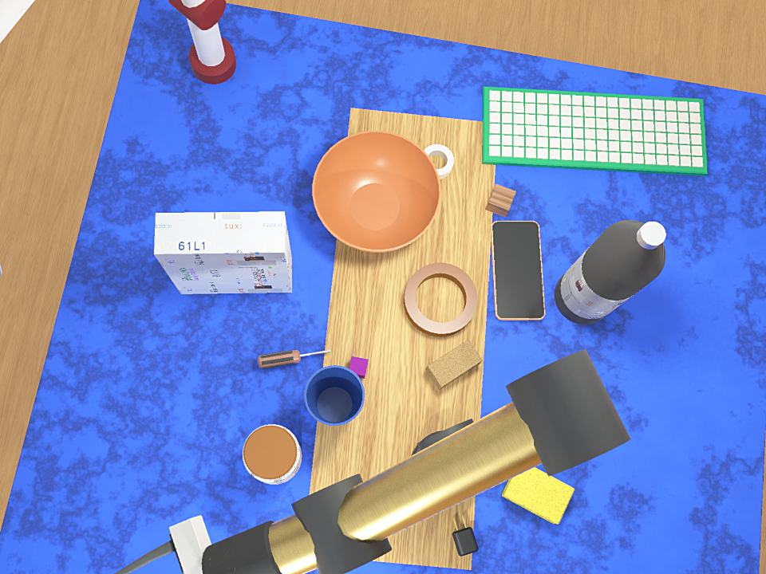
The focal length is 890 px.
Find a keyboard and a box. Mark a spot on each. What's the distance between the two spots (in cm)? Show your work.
Keyboard: pixel (594, 131), depth ~ 140.5 cm
Box: pixel (453, 364), depth ~ 128.2 cm
Difference in the image plane ~ 42.7 cm
Depth difference = 140.5 - 128.2 = 12.3 cm
Distance = sqrt(difference in the image plane**2 + depth difference**2) = sqrt(42.7**2 + 12.3**2) = 44.4 cm
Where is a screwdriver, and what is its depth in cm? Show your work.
Pixel: (282, 358)
Edge pixels: (258, 362), (329, 351)
Span in the image = sqrt((329 - 258)**2 + (362 - 351)**2) = 72 px
Real span ~ 10.5 cm
Distance = focal length * real span / span in the image = 890 * 10.5 / 72 = 129.8 cm
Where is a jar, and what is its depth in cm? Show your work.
Pixel: (272, 454)
Edge pixels: (251, 433), (293, 475)
Span in the image = sqrt((293 - 251)**2 + (475 - 433)**2) = 59 px
Real span ~ 7.9 cm
Distance = focal length * real span / span in the image = 890 * 7.9 / 59 = 119.2 cm
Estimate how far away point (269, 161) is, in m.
1.384
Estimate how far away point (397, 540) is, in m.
1.248
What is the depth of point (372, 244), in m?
1.335
